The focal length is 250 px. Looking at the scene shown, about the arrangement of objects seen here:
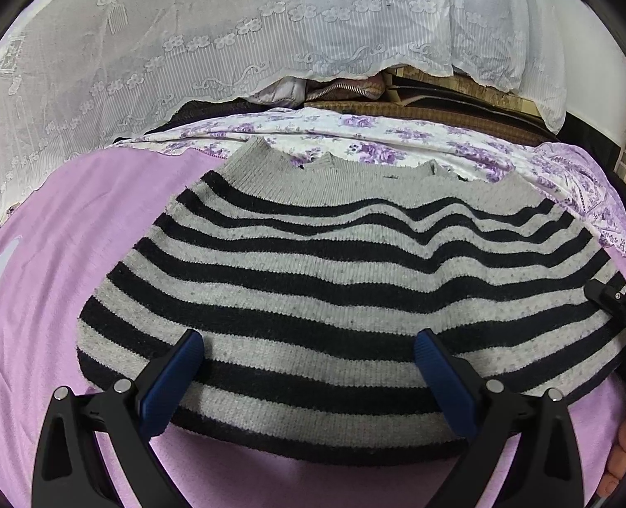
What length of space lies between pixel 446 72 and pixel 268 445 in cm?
58.0

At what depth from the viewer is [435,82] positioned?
40.0 cm

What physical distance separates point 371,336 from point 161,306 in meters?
0.115

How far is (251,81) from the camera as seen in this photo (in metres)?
0.426

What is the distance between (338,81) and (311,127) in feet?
0.748

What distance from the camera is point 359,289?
0.131m

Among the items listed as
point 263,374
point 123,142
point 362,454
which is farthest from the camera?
point 123,142

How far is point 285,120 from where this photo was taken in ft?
1.074

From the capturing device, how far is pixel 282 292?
130 millimetres

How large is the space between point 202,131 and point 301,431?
41.5cm

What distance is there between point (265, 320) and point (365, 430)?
0.221 ft

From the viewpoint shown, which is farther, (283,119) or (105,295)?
(283,119)

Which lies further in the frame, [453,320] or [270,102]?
[270,102]

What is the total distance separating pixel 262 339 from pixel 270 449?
5.0cm

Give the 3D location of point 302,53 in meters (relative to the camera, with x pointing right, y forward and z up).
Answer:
(-0.018, 0.381, 0.394)

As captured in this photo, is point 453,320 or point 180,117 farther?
point 180,117

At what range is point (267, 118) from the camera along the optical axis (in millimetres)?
362

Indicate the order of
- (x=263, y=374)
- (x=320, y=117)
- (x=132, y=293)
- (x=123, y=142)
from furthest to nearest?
(x=123, y=142), (x=320, y=117), (x=132, y=293), (x=263, y=374)

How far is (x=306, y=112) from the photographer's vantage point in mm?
383

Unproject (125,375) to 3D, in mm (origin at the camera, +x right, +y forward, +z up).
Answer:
(-95, 92, -61)

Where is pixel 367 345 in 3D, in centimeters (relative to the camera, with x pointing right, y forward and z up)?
(2.5, 10.7, -4.1)

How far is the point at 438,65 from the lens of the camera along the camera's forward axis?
0.343 m

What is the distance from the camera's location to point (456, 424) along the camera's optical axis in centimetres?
6.1
